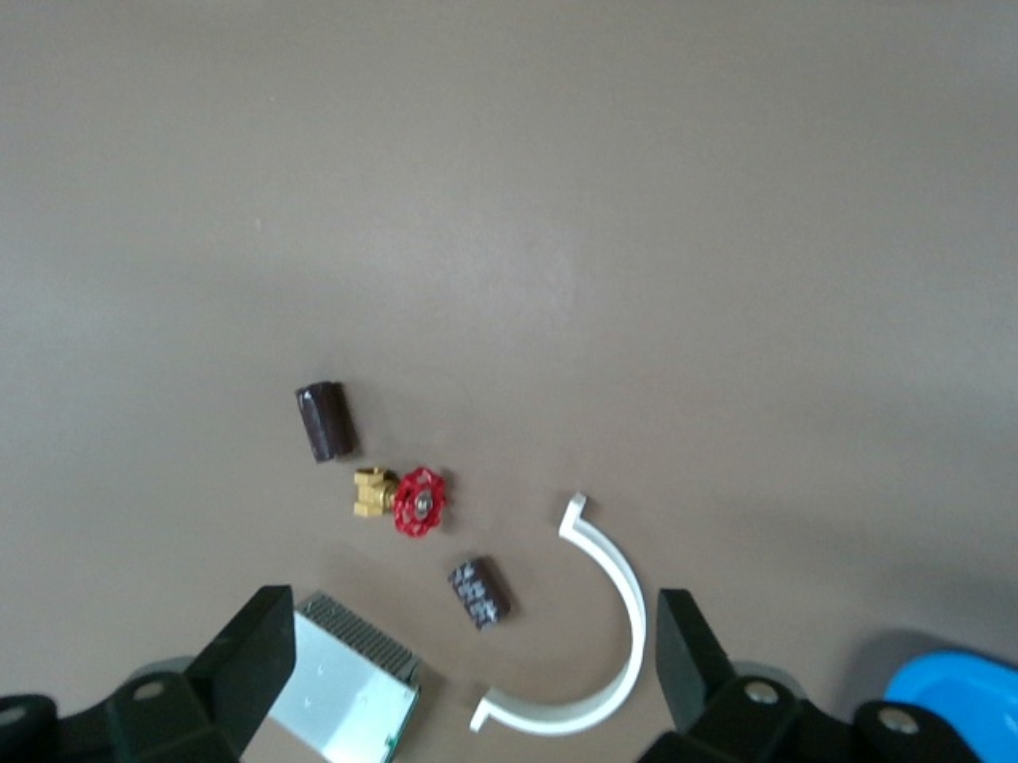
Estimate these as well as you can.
- How far should the jaws open to grab the brown cylindrical capacitor located at (x=320, y=401)? Measure in inches. Digits only.
= 1.4
- Camera-to-red valve located at (x=419, y=501) range? Measure in inches. Digits only.
= 17.6
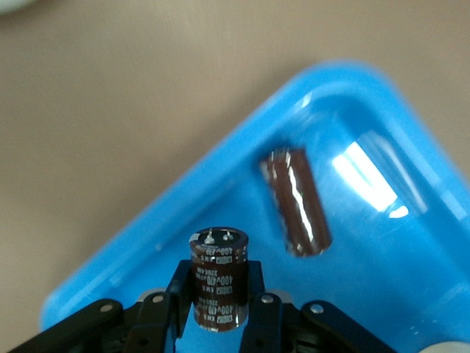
- How far should the jaws open to grab the capacitor located at (x=219, y=260)? Measure in inches. Digits only.
= 1.0
- Camera-to-capacitor located at (x=219, y=260) range? Measure in inches. Digits only.
= 5.2
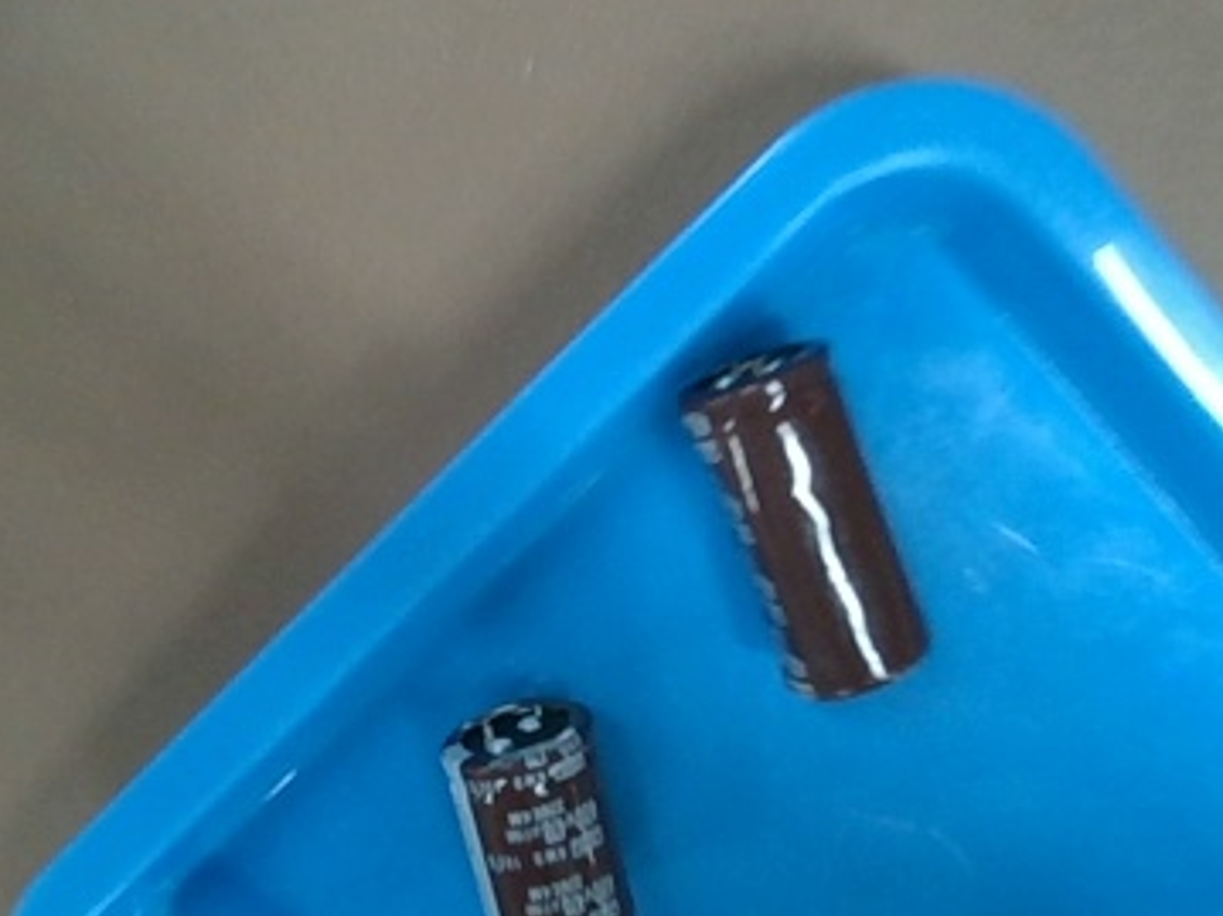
- How far should the jaws open to grab the electrolytic capacitor located at (x=764, y=417)? Measure in inches. Digits only.
= 0.9
- Camera-to-electrolytic capacitor located at (x=764, y=417) range? Measure in inches. Digits only.
= 8.9
